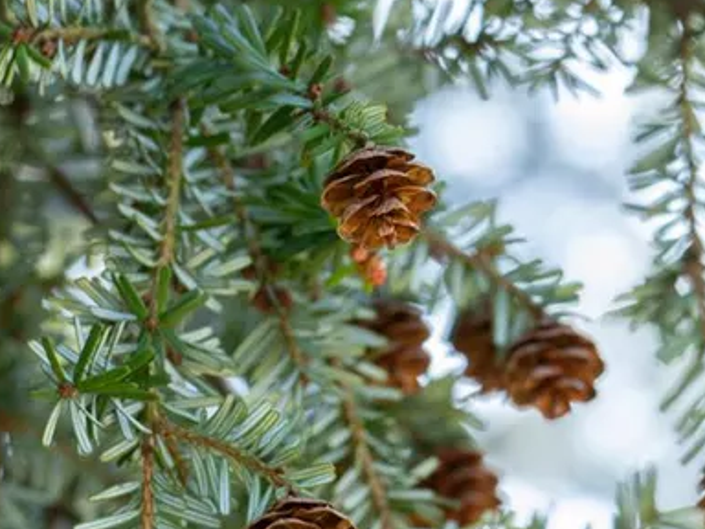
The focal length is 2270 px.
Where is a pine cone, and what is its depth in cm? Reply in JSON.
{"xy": [379, 197], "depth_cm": 30.5}
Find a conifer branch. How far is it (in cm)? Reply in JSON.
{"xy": [694, 236], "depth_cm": 38.0}
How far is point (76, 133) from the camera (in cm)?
41.1
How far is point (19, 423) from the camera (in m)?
0.40
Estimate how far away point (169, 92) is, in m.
0.34
